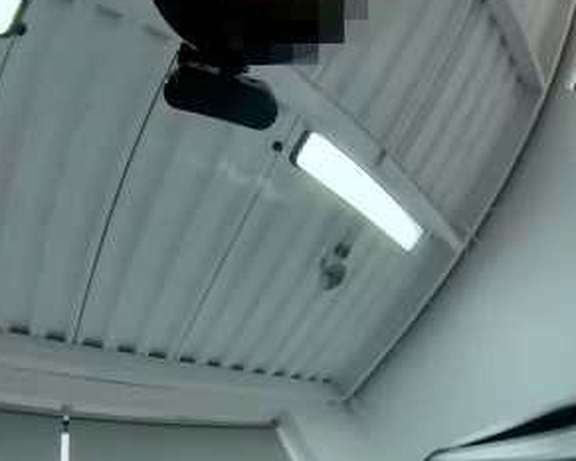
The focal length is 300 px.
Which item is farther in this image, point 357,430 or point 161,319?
point 357,430

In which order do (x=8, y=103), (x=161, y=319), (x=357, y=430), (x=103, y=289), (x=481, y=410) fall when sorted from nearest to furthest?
(x=8, y=103) → (x=103, y=289) → (x=161, y=319) → (x=481, y=410) → (x=357, y=430)

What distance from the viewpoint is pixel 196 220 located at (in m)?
1.66

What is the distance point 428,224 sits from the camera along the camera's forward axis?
2403mm

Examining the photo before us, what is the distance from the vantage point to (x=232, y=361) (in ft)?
7.08

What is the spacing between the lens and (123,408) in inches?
56.29

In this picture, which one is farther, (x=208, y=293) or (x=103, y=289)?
(x=208, y=293)

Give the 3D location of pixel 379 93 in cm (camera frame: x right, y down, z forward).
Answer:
(59.2, -88.5, 198.9)

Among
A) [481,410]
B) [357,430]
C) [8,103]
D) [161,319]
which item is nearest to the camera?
[8,103]

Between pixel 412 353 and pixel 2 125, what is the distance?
137.87 inches

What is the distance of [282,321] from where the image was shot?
2255 millimetres

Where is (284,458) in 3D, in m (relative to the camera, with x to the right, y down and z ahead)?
(0.050, 1.737, 1.889)

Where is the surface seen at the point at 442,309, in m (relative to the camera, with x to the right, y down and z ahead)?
(1.516, 0.681, 2.790)

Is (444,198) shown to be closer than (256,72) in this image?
No

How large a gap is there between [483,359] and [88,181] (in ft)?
10.41

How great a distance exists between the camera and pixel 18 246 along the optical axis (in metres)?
1.18

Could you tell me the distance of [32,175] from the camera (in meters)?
1.15

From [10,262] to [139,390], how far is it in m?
1.13

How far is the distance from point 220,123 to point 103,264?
3.230 ft

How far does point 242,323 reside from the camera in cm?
206.7

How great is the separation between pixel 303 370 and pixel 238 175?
1.93 metres

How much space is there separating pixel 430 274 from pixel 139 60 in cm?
276.3

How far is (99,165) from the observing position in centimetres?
131.6
